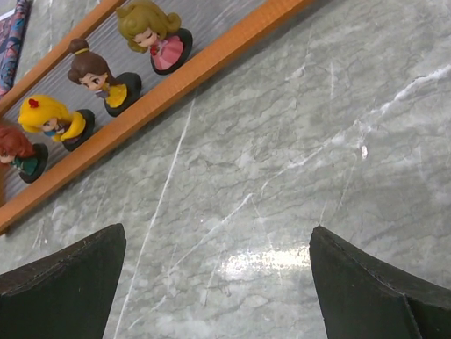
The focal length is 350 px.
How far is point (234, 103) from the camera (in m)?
0.286
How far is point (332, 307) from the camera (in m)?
0.115
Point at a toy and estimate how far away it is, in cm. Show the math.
Pixel: (146, 28)
Edge pixels: (127, 4), (184, 61)
Size in the image = sqrt((184 - 127)^2 + (61 - 4)^2) = 81 px
True size: about 6.1 cm
Distance = focal length * true size / size in the image = 350 * 6.1 / 81 = 26.4 cm
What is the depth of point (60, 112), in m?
0.317
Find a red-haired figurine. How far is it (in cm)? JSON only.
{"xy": [3, 147], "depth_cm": 33.5}
